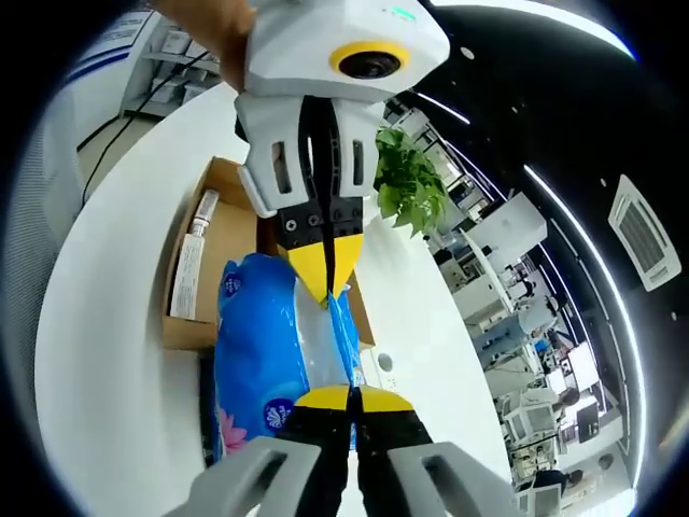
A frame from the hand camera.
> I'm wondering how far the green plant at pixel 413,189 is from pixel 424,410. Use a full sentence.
The segment joining pixel 424,410 and the green plant at pixel 413,189 has a length of 539 mm.
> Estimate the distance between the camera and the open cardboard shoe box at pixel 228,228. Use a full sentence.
The distance between the lens and the open cardboard shoe box at pixel 228,228 is 344 mm.
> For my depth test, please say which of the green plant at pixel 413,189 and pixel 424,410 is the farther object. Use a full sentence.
Given the green plant at pixel 413,189 and pixel 424,410, the farther one from the lens is the green plant at pixel 413,189.
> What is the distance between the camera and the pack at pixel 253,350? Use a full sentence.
From the viewpoint of this photo, the pack at pixel 253,350 is 107 mm away.
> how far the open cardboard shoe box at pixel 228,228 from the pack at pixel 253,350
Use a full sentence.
The vector from the open cardboard shoe box at pixel 228,228 to the pack at pixel 253,350 has a length of 314 mm.
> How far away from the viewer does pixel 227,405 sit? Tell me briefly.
Looking through the camera, pixel 227,405 is about 98 mm away.
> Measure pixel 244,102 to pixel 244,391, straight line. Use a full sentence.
Measured in 3D, the distance from pixel 244,102 to pixel 244,391 is 140 mm.
